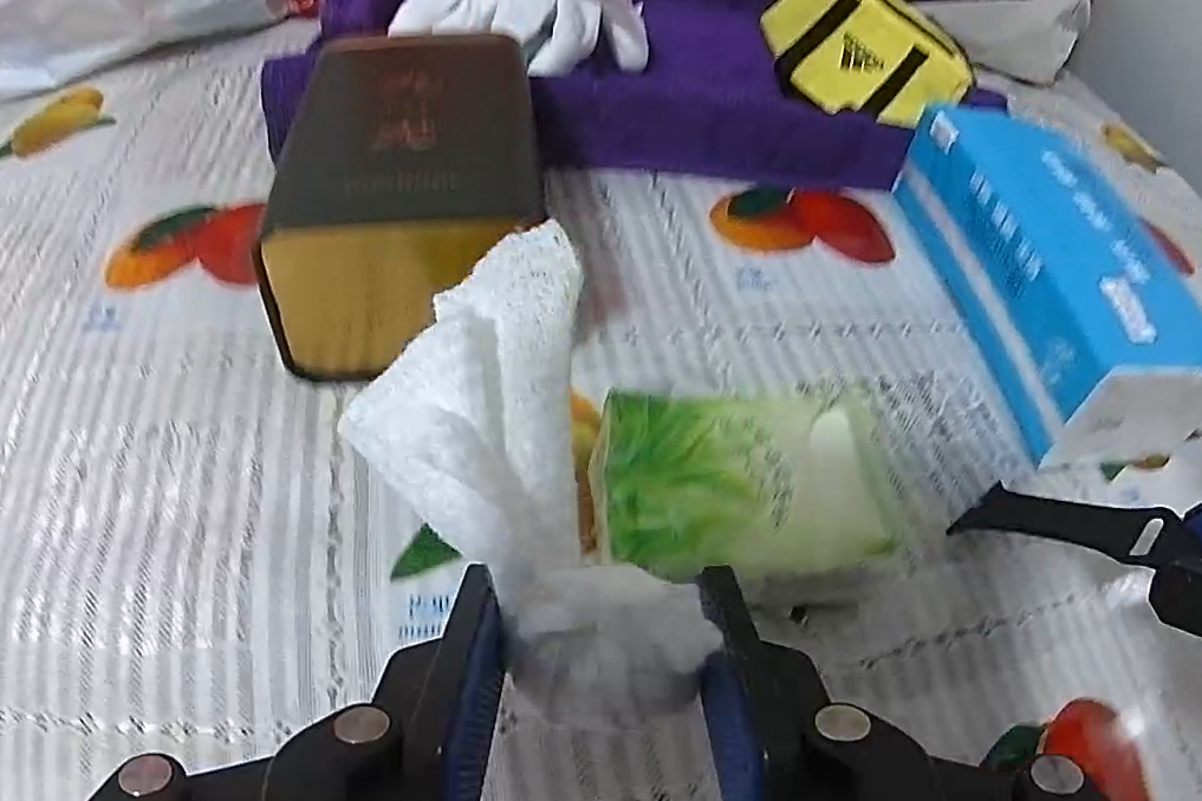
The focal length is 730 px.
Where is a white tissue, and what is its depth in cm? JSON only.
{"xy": [468, 421], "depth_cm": 10.8}
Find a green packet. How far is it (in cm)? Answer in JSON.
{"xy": [758, 486], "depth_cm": 17.1}
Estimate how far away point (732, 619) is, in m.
0.101
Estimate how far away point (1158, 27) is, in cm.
49.8
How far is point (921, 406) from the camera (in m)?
0.235
